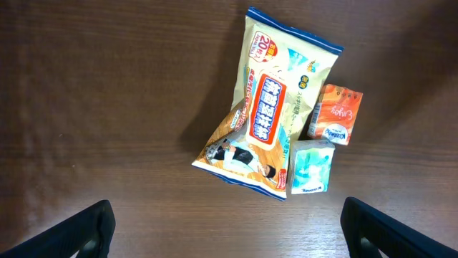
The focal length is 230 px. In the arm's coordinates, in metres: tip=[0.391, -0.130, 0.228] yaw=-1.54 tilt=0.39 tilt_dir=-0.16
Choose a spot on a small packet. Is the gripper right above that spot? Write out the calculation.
Small packet: pixel (339, 100)
Going straight down, the gripper lands at: (216, 145)
Gap right in the image ≈ 0.166 m
Gap up in the image ≈ 0.059 m
Image right, in the arm's axes = (cos(yaw), sin(yaw)) = (cos(-1.54), sin(-1.54)) = (0.031, -1.000)
Image up, in the arm's axes = (-sin(yaw), cos(yaw)) = (1.000, 0.031)
Move = gap right * image right + gap up * image up = 0.166 * (0.031, -1.000) + 0.059 * (1.000, 0.031) = (0.064, -0.164) m
Target = tip + move = (0.391, -0.130) + (0.064, -0.164) = (0.455, -0.294) m
Length of the move = sqrt(0.064^2 + (-0.164)^2) = 0.176 m
Lined up (within 0.02 m)? 0.176 >= 0.02, so no
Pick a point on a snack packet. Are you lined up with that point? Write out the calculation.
Snack packet: pixel (288, 58)
Going straight down, the gripper lands at: (216, 145)
Gap right in the image ≈ 0.093 m
Gap up in the image ≈ 0.111 m
Image right, in the arm's axes = (cos(yaw), sin(yaw)) = (cos(-1.54), sin(-1.54)) = (0.031, -1.000)
Image up, in the arm's axes = (-sin(yaw), cos(yaw)) = (1.000, 0.031)
Move = gap right * image right + gap up * image up = 0.093 * (0.031, -1.000) + 0.111 * (1.000, 0.031) = (0.114, -0.090) m
Target = tip + move = (0.391, -0.130) + (0.114, -0.090) = (0.505, -0.220) m
Length of the move = sqrt(0.114^2 + (-0.090)^2) = 0.145 m
Lined up (within 0.02 m)? 0.145 >= 0.02, so no
